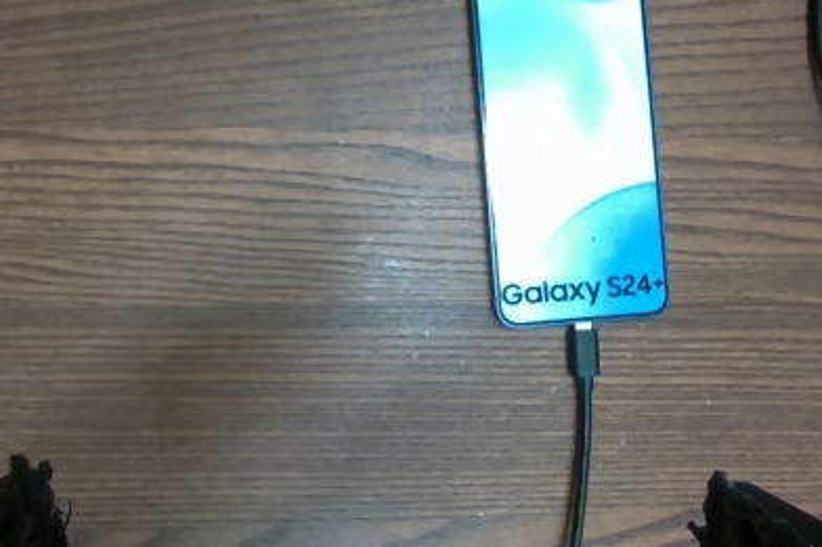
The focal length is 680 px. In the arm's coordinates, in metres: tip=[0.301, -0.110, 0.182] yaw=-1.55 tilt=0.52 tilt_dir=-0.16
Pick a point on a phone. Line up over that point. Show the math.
Phone: at (560, 9)
Spot straight below the gripper: (335, 374)
Error right in the image ~ 0.092 m
Error up in the image ~ 0.156 m
Image right, in the arm's axes = (cos(yaw), sin(yaw)) = (cos(-1.55), sin(-1.55)) = (0.021, -1.000)
Image up, in the arm's axes = (-sin(yaw), cos(yaw)) = (1.000, 0.021)
Move = error right * image right + error up * image up = 0.092 * (0.021, -1.000) + 0.156 * (1.000, 0.021) = (0.158, -0.089) m
Goal = tip + move = (0.301, -0.110) + (0.158, -0.089) = (0.459, -0.199) m
Length of the move = sqrt(0.158**2 + (-0.089)**2) = 0.181 m
Lined up to begin with (within 0.02 m)? 0.181 >= 0.02, so no
